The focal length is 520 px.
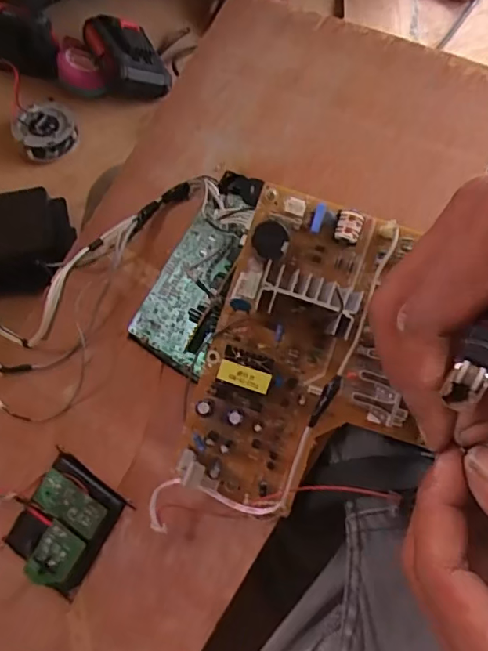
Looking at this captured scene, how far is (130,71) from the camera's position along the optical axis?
1.970 feet

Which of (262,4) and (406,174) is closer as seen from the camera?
(406,174)

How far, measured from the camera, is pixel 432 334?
0.179 metres

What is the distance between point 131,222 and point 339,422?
0.682 feet

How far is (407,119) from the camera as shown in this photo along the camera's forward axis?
0.366 m

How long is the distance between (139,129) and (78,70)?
9.4 centimetres

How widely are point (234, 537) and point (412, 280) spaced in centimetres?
22.1

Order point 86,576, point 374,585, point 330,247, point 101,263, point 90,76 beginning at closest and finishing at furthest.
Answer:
point 374,585 < point 330,247 < point 86,576 < point 101,263 < point 90,76

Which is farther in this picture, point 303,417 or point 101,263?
point 101,263

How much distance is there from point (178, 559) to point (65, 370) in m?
0.160

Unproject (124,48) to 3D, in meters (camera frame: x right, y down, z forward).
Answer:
(-0.137, -0.317, 0.600)

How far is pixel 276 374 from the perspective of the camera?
0.327 meters

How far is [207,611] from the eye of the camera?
335 mm

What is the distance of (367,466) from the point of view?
327 mm

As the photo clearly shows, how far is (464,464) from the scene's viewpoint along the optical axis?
0.194m

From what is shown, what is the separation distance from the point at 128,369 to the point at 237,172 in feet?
0.552

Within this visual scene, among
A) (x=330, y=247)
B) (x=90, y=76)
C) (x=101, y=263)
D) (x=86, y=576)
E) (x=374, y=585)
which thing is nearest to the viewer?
(x=374, y=585)

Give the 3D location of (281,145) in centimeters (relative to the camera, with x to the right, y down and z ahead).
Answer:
(2.8, -13.5, 39.3)

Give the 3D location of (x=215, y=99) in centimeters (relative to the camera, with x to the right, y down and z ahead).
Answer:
(-2.2, -17.8, 41.4)

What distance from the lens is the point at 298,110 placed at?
393mm

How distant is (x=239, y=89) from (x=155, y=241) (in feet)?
0.447

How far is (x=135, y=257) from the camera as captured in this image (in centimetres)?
40.4

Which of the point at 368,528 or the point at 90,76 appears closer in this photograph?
the point at 368,528
